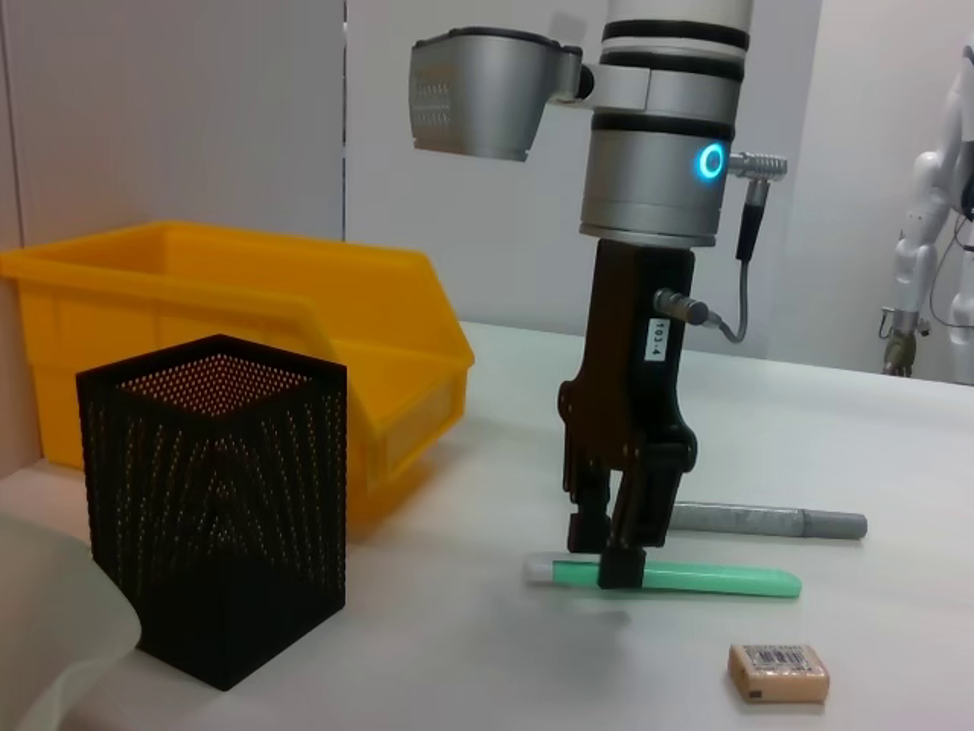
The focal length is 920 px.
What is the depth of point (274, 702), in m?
0.341
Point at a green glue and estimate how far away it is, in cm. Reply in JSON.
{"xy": [700, 579], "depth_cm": 42.3}
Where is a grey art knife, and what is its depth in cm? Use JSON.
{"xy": [767, 524], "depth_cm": 48.4}
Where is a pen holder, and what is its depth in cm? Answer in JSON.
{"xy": [215, 527], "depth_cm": 32.4}
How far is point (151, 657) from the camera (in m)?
0.363
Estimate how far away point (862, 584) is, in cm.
44.7
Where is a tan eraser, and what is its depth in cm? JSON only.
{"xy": [779, 670], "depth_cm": 35.4}
